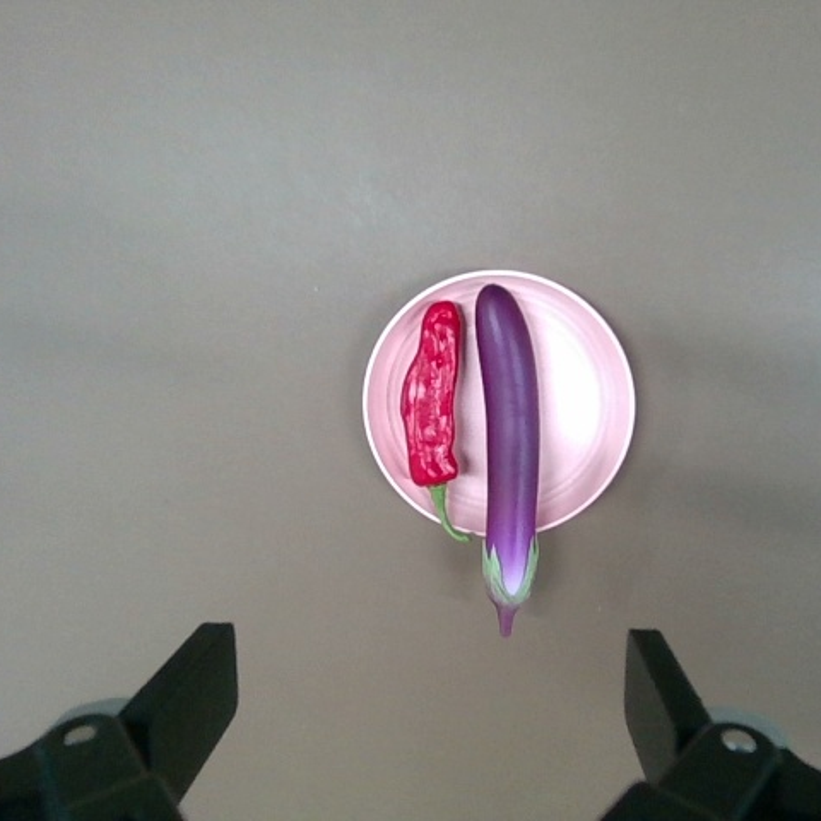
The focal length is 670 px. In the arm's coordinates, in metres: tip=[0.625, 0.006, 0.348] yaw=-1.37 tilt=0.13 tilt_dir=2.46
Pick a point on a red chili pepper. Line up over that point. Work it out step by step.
Red chili pepper: pixel (431, 375)
Where the gripper would land: (502, 434)
Offset right in the image ~ -0.051 m
Offset up in the image ~ 0.040 m
Image right, in the arm's axes = (cos(yaw), sin(yaw)) = (cos(-1.37), sin(-1.37)) = (0.199, -0.980)
Image up, in the arm's axes = (-sin(yaw), cos(yaw)) = (0.980, 0.199)
Move = offset right * image right + offset up * image up = -0.051 * (0.199, -0.980) + 0.040 * (0.980, 0.199) = (0.029, 0.058) m
New position = tip + move = (0.625, 0.006) + (0.029, 0.058) = (0.654, 0.064) m
Length of the move = sqrt(0.029**2 + 0.058**2) = 0.065 m
Already lined up (within 0.02 m)? 0.065 >= 0.02, so no
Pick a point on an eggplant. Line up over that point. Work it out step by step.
Eggplant: pixel (508, 366)
Where the gripper would land: (502, 434)
Offset right in the image ~ 0.004 m
Offset up in the image ~ 0.047 m
Image right, in the arm's axes = (cos(yaw), sin(yaw)) = (cos(-1.37), sin(-1.37)) = (0.199, -0.980)
Image up, in the arm's axes = (-sin(yaw), cos(yaw)) = (0.980, 0.199)
Move = offset right * image right + offset up * image up = 0.004 * (0.199, -0.980) + 0.047 * (0.980, 0.199) = (0.047, 0.005) m
New position = tip + move = (0.625, 0.006) + (0.047, 0.005) = (0.672, 0.011) m
Length of the move = sqrt(0.047**2 + 0.005**2) = 0.047 m
Already lined up (within 0.02 m)? 0.047 >= 0.02, so no
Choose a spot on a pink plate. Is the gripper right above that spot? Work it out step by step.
Pink plate: pixel (584, 375)
Where the gripper would land: (502, 434)
Offset right in the image ~ 0.058 m
Offset up in the image ~ 0.036 m
Image right, in the arm's axes = (cos(yaw), sin(yaw)) = (cos(-1.37), sin(-1.37)) = (0.199, -0.980)
Image up, in the arm's axes = (-sin(yaw), cos(yaw)) = (0.980, 0.199)
Move = offset right * image right + offset up * image up = 0.058 * (0.199, -0.980) + 0.036 * (0.980, 0.199) = (0.047, -0.050) m
New position = tip + move = (0.625, 0.006) + (0.047, -0.050) = (0.672, -0.044) m
Length of the move = sqrt(0.047**2 + (-0.050)**2) = 0.069 m
Lined up (within 0.02 m)? 0.069 >= 0.02, so no
